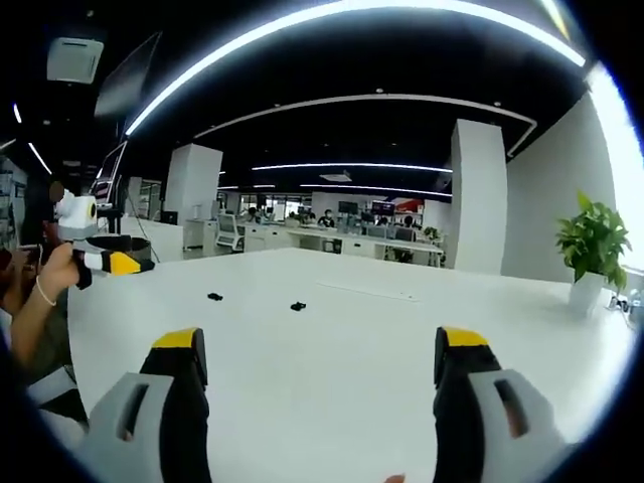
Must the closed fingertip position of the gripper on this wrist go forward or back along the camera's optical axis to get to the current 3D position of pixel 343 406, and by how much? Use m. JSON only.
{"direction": "forward", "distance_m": 0.034}

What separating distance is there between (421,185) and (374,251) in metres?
3.037

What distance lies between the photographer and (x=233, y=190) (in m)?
5.470

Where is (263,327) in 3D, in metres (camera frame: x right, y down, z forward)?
(-0.093, 0.140, 0.311)

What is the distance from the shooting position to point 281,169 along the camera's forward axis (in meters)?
5.131

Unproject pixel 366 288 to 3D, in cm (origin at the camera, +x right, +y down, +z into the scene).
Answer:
(13.0, 13.8, 59.1)

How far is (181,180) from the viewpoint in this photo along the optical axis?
400.6cm

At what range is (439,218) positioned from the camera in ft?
15.050

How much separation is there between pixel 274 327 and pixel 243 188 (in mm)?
5695

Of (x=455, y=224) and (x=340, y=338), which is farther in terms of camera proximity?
(x=455, y=224)

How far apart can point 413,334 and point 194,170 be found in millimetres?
5272

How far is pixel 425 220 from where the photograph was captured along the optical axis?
470.7 centimetres

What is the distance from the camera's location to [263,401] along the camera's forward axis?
15.5cm

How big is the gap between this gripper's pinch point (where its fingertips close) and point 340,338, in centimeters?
20.1

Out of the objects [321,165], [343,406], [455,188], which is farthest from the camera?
[321,165]

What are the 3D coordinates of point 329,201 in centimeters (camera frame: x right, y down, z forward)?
(19.1, -90.2, 493.2)

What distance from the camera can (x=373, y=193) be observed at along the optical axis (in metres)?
5.059

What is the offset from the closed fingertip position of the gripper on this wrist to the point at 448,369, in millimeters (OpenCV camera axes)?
(44, 1, -60)

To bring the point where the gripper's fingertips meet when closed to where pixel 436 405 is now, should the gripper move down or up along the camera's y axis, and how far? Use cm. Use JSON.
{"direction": "down", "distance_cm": 1.7}

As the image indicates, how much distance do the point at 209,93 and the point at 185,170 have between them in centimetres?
215.5

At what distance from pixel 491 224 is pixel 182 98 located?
5200mm

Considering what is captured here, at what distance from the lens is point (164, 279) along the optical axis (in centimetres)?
43.1

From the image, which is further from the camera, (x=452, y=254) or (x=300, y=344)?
(x=452, y=254)

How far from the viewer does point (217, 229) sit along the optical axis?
3.396 m

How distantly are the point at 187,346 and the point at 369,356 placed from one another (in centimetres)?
25.0

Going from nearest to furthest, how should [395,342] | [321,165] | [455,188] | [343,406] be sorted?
[343,406] < [395,342] < [455,188] < [321,165]
